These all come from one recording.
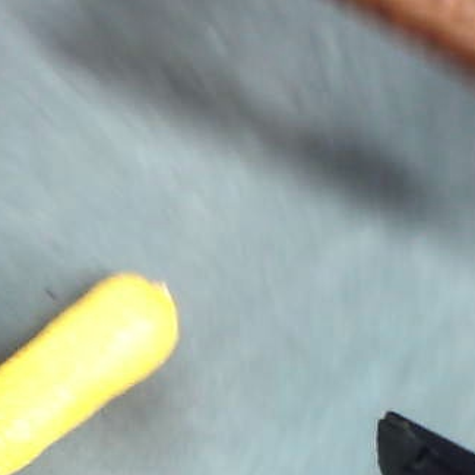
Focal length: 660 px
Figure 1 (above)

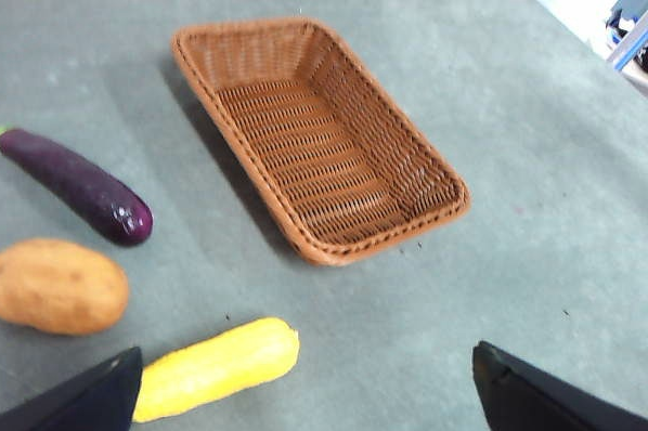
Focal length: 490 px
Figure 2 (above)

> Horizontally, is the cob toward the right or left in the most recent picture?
left
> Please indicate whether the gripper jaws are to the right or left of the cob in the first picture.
right
